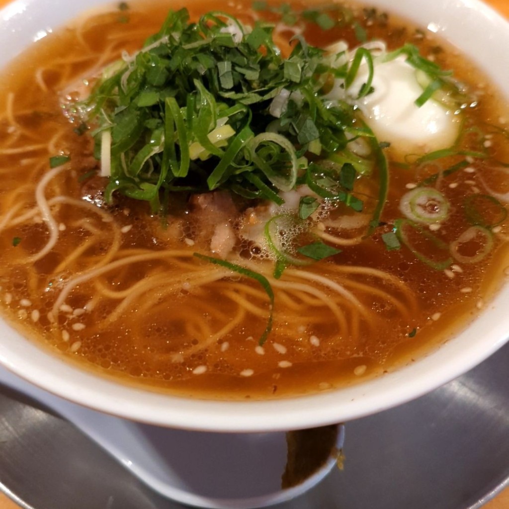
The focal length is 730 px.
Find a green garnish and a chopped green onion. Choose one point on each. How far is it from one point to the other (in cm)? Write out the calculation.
Green garnish: at (223, 112), depth ≈ 21.2 cm
Chopped green onion: at (252, 276), depth ≈ 20.9 cm
Difference in the image plane ≈ 4.8 cm
Depth difference = 21.2 - 20.9 = 0.3 cm
Distance = sqrt(difference in the image plane^2 + depth difference^2) = sqrt(4.8^2 + 0.3^2) = 4.8 cm
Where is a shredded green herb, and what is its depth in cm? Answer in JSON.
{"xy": [318, 251], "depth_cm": 21.5}
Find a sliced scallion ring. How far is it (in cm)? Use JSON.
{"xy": [423, 244], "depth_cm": 21.5}
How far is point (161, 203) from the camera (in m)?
0.227
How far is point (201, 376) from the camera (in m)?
0.190
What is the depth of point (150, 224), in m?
0.226
